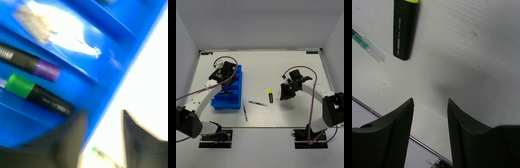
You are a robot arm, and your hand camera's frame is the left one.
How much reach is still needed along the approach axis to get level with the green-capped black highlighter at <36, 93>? 8.1cm ahead.
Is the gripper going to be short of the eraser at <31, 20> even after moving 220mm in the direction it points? nope
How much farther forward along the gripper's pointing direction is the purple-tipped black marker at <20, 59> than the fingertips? About 10.8cm, forward only.
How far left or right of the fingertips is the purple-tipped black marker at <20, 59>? Estimate: 11.9cm to the left.
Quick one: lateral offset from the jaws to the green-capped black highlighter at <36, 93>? 10.3cm to the left, approximately.
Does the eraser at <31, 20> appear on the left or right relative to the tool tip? Going by the photo, left.
